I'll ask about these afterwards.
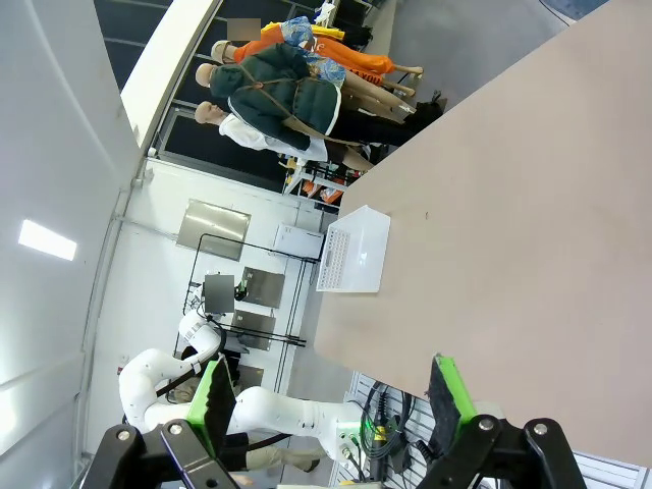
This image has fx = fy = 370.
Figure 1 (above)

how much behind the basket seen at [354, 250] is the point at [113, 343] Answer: 257cm
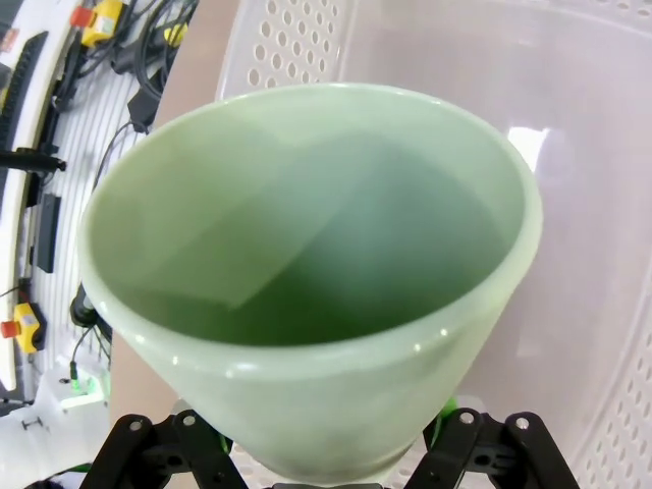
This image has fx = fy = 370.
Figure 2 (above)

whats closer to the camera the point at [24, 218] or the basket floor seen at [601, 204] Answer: the basket floor seen at [601, 204]
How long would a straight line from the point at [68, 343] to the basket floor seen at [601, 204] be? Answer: 77cm
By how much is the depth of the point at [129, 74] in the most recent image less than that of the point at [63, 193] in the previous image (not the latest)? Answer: 180cm
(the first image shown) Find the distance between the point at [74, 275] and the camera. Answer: 291cm
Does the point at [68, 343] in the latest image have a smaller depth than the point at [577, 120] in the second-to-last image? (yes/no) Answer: no
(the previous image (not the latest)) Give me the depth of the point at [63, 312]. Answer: 278cm
